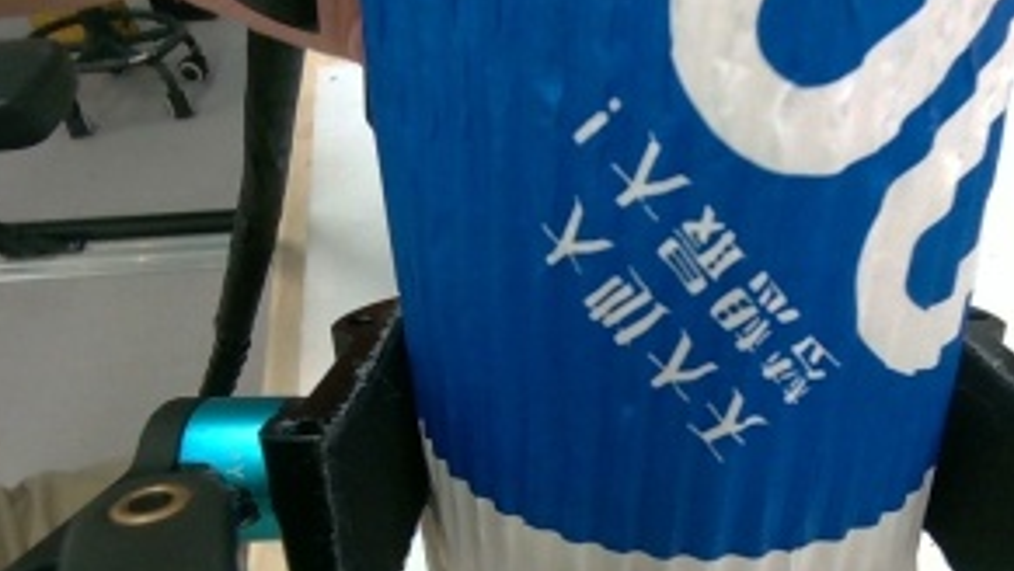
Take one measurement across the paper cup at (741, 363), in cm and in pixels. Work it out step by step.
Real span ≈ 5.7 cm
Edge pixels: (412, 363), (953, 363)
Apparent span = 953 - 412 = 541 px
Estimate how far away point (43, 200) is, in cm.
141.4
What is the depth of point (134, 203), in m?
1.42
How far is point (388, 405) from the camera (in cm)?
8.9
